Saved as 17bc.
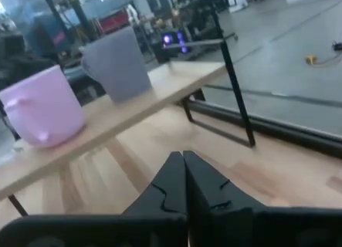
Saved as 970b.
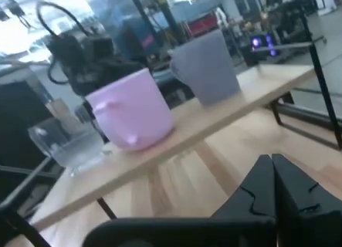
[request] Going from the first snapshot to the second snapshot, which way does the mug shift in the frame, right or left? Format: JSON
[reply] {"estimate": "right"}
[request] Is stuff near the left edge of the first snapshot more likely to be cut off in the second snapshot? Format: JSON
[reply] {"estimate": "no"}
